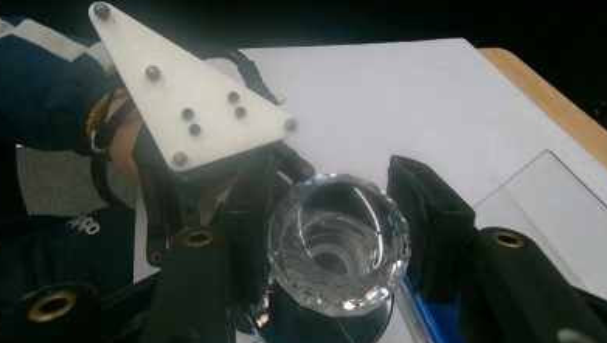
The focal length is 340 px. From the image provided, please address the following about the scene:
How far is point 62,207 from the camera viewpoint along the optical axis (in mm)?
1009

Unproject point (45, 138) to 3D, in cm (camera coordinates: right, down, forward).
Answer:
(-19.6, -2.5, 25.6)

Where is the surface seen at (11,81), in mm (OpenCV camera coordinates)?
(-205, -63, 237)

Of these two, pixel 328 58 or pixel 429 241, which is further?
pixel 328 58

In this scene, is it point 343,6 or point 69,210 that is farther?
point 69,210

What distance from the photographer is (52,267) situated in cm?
27.5

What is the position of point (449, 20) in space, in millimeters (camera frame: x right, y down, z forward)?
(443, -457, 1018)

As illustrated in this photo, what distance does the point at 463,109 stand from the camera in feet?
1.396

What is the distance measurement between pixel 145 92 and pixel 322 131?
247 millimetres

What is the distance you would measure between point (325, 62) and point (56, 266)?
0.372m

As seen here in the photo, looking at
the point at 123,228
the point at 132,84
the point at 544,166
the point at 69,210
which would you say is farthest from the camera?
the point at 69,210

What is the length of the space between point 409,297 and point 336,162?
0.147 meters

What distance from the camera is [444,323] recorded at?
0.765 ft

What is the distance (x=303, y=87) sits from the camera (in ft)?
1.370

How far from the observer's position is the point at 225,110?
14.6 cm

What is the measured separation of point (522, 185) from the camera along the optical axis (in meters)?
0.304

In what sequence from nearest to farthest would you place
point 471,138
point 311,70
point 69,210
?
1. point 471,138
2. point 311,70
3. point 69,210

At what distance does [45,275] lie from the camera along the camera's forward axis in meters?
0.267

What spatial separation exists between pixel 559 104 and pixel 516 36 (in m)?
0.859

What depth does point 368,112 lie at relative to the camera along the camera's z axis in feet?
1.312

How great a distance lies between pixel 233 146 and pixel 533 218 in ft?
0.985

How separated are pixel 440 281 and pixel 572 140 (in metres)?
0.451

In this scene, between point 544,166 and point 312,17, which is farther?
point 312,17
